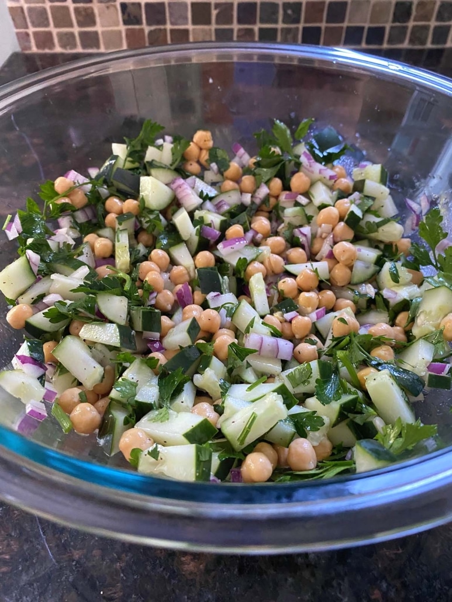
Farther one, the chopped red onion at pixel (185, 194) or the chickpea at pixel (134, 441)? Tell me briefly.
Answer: The chopped red onion is farther.
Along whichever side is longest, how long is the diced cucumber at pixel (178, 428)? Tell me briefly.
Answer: Maybe 2.6 cm.
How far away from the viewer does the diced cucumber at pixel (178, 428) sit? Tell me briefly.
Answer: Maybe 22.5 cm.
